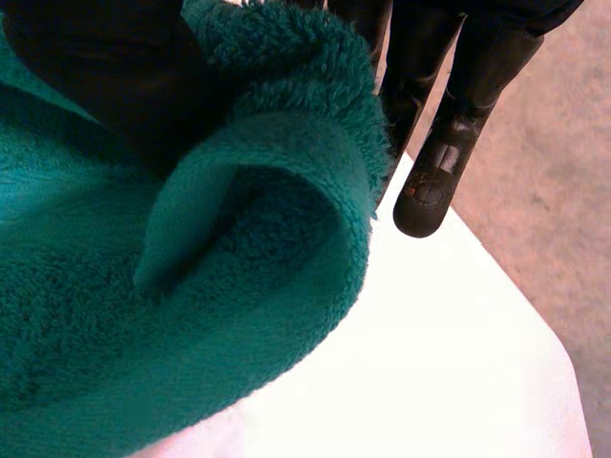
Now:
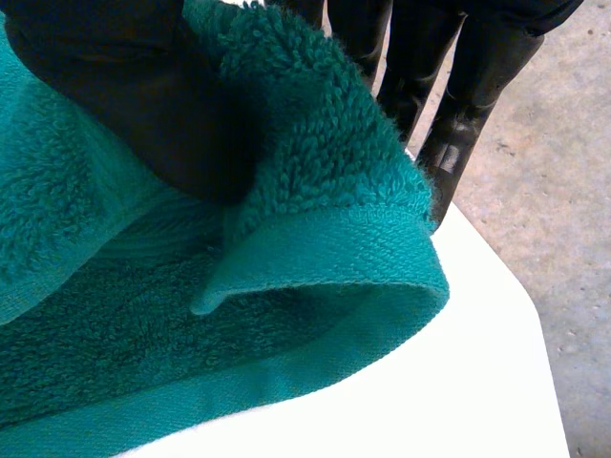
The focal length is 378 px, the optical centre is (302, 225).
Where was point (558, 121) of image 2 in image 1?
[593, 179]
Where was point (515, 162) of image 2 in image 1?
[549, 216]
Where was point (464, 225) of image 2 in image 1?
[498, 274]
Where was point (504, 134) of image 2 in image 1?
[539, 188]
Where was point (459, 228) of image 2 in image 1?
[493, 277]
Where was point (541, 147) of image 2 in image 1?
[576, 203]
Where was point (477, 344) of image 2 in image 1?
[510, 396]
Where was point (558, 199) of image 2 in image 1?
[594, 254]
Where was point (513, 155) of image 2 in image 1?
[547, 209]
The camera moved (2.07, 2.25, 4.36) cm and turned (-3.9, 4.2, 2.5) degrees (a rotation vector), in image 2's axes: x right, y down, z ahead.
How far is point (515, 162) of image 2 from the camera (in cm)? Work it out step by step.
Match in image 1: (549, 216)
Lens distortion: small
Without the rotation = (549, 216) rotated by (3.9, -4.2, -2.5) degrees = (511, 181)
Disparity in y = 181 - 162 = 19 px
Pixels from centre = 181 - 225 = -44 px
Depth = (focal length * move down - pixels from centre * move ahead) / disparity = (378 * 2.25 - (-44) * 4.36) / 19 = (850.5 - (-191.84)) / 19 = 1042.34 / 19 = 54.9 cm
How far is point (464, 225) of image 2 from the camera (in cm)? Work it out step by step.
Match in image 1: (498, 274)
Lens distortion: small
Without the rotation = (498, 274) rotated by (3.9, -4.2, -2.5) degrees = (464, 239)
Disparity in y = 239 - 225 = 14 px
Pixels from centre = 239 - 225 = 14 px
Depth = (focal length * move down - pixels from centre * move ahead) / disparity = (378 * 2.25 - 14 * 4.36) / 14 = (850.5 - 61.04) / 14 = 789.46 / 14 = 56.4 cm
